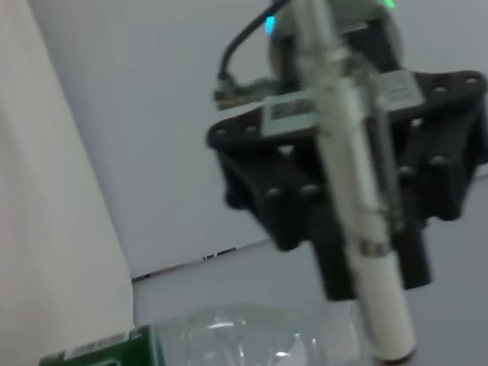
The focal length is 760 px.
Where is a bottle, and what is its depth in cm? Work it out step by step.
Pixel: (244, 354)
Endpoints: (41, 360), (359, 353)
Size in pixels = √((359 - 41)² + (360 - 353)²) = 318 px
Actual size ≈ 15.1 cm
Distance = focal length · actual size / size in pixels = 760 · 15.1 / 318 = 36.1 cm
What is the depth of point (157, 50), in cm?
81.6
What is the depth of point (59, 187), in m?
0.645
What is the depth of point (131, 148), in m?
0.848
